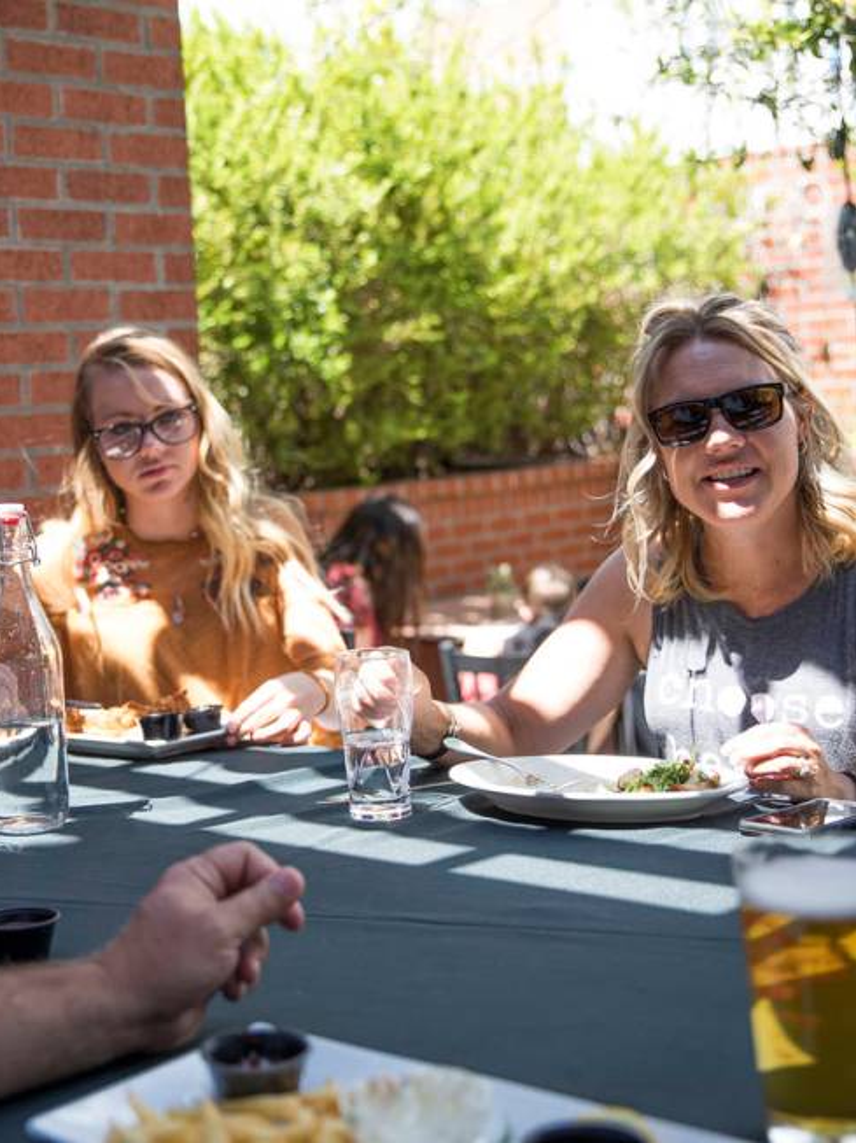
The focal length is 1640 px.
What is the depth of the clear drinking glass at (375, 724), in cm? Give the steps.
Opposite edges: (375, 648), (375, 823)
Actual size ≈ 25.2 cm
Size in the image = 823 − 648 = 175 px
Distance = focal length × actual size / size in the image = 1640 × 25.2 / 175 = 236.2 cm
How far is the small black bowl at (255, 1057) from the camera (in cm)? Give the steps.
Opposite edges: (202, 1054), (307, 1054)
Actual size ≈ 7.9 cm
Size in the image = 307 − 202 = 105 px
Distance = focal length × actual size / size in the image = 1640 × 7.9 / 105 = 123.4 cm
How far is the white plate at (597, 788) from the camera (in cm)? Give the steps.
Opposite edges: (455, 784), (747, 786)
Actual size ≈ 39.0 cm
Size in the image = √((747 − 455)² + (786 − 784)²) = 292 px
Distance = focal length × actual size / size in the image = 1640 × 39.0 / 292 = 219.0 cm
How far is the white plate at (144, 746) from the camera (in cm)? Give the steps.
Opposite edges: (67, 749), (225, 743)
Actual size ≈ 28.4 cm
Size in the image = √((225 − 67)² + (749 − 743)²) = 158 px
Distance = focal length × actual size / size in the image = 1640 × 28.4 / 158 = 294.8 cm
